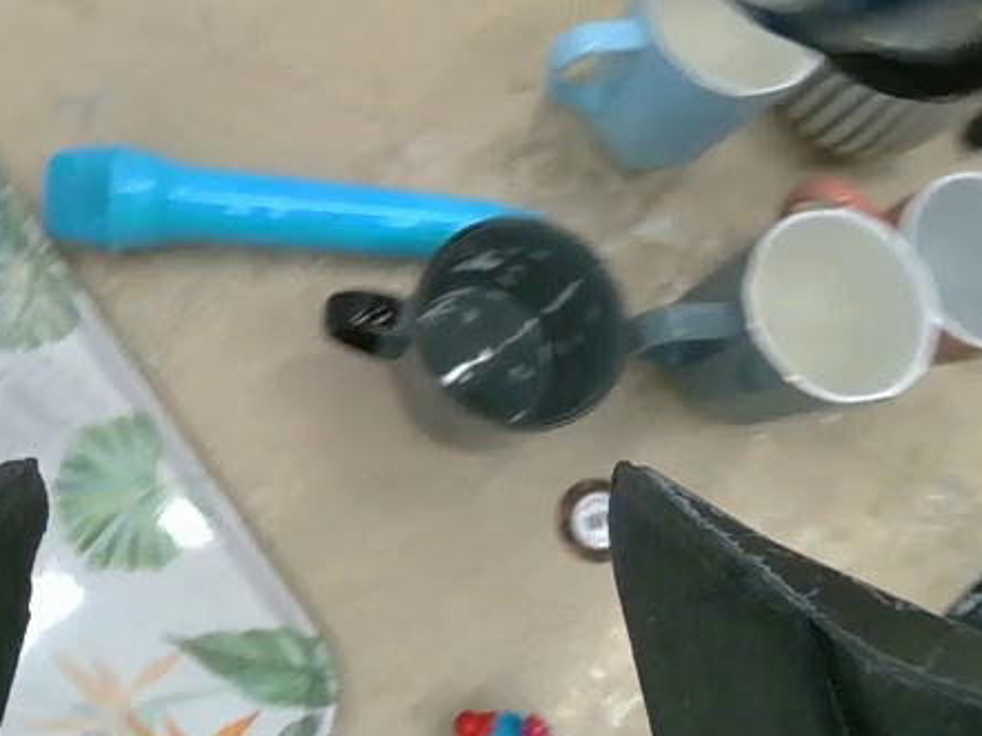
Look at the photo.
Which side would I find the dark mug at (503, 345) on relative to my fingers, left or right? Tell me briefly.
Right, judging by the image.
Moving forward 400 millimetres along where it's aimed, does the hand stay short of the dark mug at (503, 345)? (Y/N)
N.
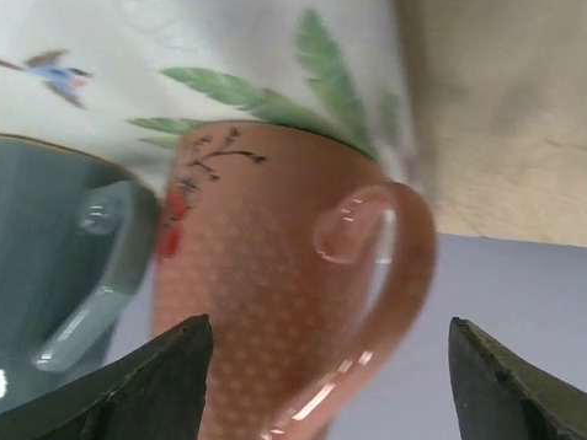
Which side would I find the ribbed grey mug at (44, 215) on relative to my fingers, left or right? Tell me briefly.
Left, judging by the image.
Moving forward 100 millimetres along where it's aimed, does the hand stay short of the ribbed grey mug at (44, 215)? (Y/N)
N.
